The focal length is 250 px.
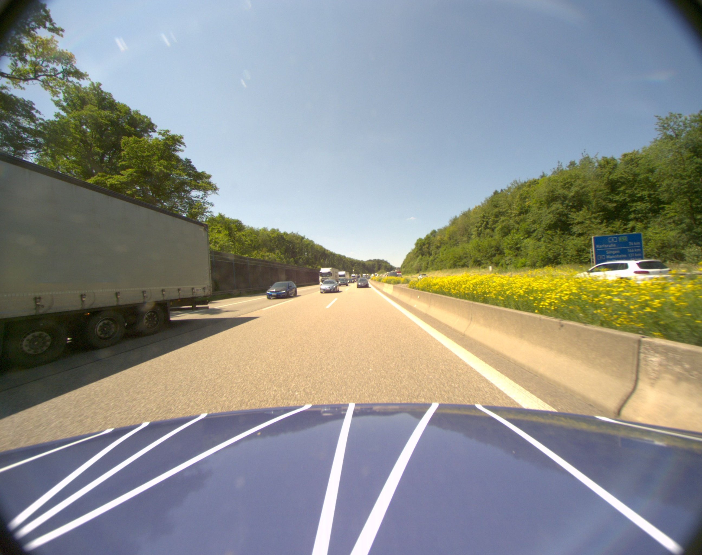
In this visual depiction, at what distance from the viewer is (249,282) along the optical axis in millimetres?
33361

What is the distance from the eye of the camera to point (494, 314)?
5195 mm

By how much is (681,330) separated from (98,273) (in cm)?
998

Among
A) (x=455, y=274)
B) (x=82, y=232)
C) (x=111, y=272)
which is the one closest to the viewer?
(x=82, y=232)

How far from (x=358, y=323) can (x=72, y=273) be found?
7474mm

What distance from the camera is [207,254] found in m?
10.4

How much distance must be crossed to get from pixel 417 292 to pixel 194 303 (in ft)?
32.3

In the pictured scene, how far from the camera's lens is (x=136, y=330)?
7078 mm

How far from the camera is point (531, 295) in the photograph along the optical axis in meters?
4.82

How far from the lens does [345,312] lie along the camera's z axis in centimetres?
1213

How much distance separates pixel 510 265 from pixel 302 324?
52323 millimetres

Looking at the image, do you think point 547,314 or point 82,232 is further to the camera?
point 82,232

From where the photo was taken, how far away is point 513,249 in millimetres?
44097

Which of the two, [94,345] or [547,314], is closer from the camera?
[547,314]

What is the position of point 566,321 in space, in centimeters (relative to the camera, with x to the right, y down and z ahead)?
(316, 61, 364)

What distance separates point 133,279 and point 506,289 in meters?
9.76

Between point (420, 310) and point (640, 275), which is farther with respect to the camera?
point (640, 275)

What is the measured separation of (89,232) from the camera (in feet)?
19.3

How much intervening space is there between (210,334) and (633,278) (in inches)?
763

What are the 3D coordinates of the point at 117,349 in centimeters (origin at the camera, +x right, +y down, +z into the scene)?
(-619, 182, 651)

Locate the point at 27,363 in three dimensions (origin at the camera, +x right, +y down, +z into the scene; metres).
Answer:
(-6.24, 1.60, 4.73)

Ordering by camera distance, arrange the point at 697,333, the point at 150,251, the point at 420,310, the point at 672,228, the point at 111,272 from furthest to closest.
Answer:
the point at 672,228 > the point at 420,310 > the point at 150,251 > the point at 111,272 > the point at 697,333

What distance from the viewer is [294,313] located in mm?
12014
